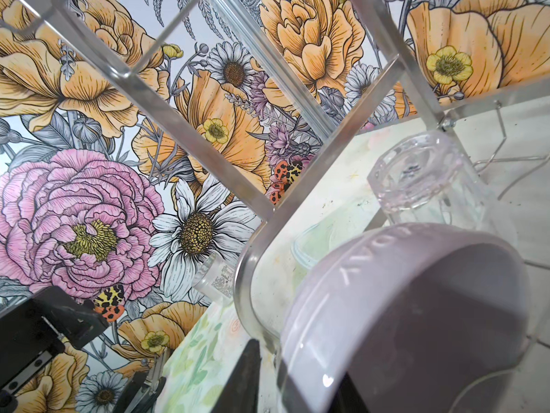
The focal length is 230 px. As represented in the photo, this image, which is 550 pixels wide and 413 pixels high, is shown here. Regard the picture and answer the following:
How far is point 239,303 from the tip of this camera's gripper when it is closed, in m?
0.074

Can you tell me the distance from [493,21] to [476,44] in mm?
28

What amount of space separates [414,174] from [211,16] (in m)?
0.663

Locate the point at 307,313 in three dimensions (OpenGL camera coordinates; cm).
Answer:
(1.0, -3.1, -7.0)

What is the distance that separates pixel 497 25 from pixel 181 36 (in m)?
0.595

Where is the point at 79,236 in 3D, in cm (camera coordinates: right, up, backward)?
(-44.4, -6.6, -55.3)

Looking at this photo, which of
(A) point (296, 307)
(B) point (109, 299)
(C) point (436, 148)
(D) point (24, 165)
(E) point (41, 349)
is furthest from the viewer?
(B) point (109, 299)

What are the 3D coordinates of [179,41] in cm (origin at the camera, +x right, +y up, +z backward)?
(-22.1, 36.0, -57.7)

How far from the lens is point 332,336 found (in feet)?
0.196

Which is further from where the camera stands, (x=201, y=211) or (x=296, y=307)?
(x=201, y=211)

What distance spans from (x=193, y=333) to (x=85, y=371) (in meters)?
0.292

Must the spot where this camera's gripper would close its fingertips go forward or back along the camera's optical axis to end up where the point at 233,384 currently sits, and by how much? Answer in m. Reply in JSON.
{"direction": "back", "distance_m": 0.026}

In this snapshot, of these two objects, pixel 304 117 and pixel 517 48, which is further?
pixel 304 117

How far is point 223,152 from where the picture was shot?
627 millimetres

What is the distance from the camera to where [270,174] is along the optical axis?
2.197 feet

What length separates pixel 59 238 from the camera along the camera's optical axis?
1.781ft

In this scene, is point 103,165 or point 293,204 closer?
point 293,204

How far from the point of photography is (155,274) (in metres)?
0.604

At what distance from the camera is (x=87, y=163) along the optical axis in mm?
546

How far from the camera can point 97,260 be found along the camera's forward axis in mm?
566

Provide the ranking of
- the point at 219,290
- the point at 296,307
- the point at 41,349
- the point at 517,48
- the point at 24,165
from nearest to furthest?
the point at 296,307 < the point at 41,349 < the point at 517,48 < the point at 219,290 < the point at 24,165

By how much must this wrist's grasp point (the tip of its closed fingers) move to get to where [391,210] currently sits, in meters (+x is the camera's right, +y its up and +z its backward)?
(0.063, 0.053, -0.036)

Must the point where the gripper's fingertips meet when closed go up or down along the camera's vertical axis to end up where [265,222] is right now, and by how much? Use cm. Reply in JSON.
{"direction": "up", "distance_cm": 4.4}

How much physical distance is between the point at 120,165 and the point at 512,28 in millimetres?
708

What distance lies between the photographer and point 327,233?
1.262ft

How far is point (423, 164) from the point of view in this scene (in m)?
0.123

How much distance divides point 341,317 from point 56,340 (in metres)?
0.322
